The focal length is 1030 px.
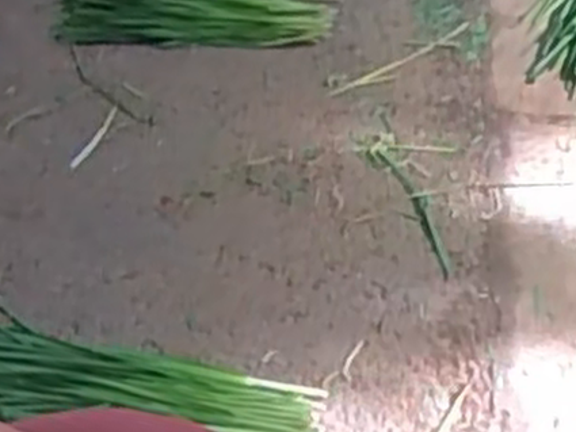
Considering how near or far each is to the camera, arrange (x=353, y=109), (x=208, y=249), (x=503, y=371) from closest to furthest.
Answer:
(x=503, y=371)
(x=208, y=249)
(x=353, y=109)

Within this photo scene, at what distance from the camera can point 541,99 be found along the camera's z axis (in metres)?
1.193

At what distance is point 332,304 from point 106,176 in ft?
1.004

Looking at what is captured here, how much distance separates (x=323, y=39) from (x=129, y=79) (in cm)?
24.6

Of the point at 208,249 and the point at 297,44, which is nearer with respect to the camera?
the point at 208,249

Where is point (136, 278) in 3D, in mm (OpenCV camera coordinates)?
(-151, 62, 1024)

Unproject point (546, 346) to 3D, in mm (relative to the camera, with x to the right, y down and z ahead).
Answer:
(237, 119, 964)

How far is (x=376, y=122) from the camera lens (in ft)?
3.837

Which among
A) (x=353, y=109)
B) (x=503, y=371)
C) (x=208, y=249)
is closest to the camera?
(x=503, y=371)

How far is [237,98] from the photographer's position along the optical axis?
1227 millimetres

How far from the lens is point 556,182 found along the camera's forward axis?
1102mm

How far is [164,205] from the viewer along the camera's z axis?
43.48 inches

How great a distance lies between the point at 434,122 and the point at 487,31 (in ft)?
0.660

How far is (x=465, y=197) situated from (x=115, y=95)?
0.430 m

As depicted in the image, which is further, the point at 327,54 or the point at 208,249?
the point at 327,54

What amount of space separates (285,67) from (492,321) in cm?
43.2

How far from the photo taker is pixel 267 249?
104.6 cm

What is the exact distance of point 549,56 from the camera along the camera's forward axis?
48.75 inches

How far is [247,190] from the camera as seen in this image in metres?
1.119

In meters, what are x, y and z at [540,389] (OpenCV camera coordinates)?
(0.223, 0.153, 0.934)

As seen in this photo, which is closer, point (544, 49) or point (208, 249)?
point (208, 249)

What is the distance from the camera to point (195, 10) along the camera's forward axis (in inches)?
51.32

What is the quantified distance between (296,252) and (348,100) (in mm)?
240
